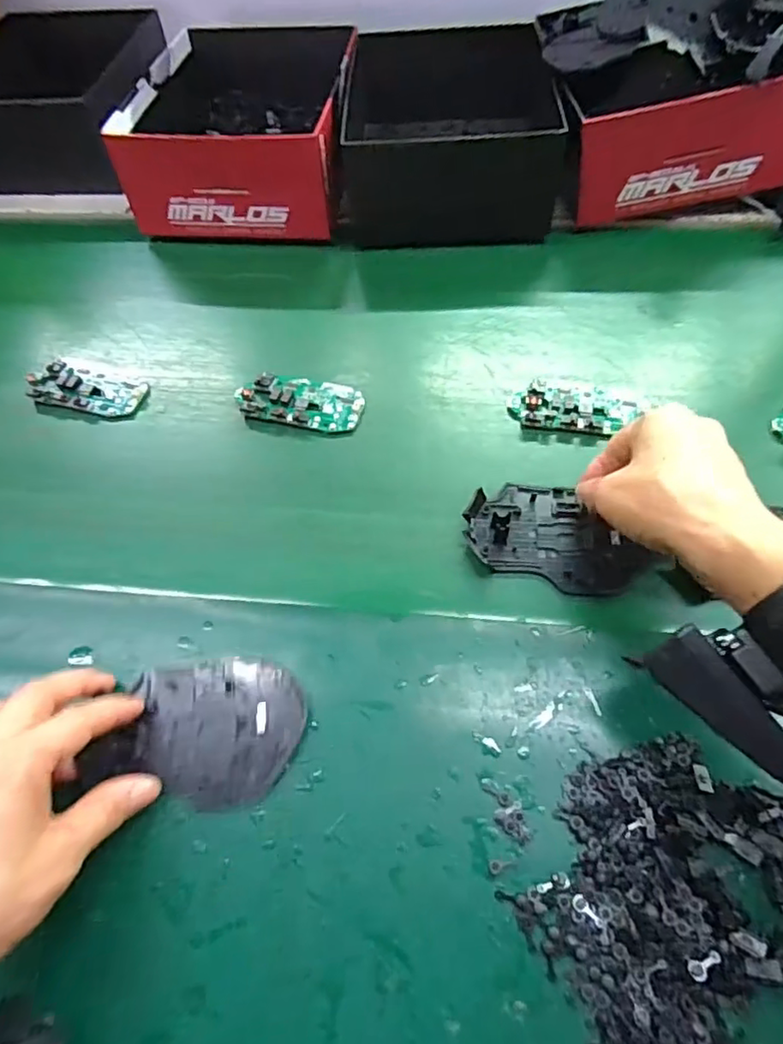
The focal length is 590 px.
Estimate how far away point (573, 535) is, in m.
0.366
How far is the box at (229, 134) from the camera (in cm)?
58.0
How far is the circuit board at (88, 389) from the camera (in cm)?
46.3
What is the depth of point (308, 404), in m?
0.437
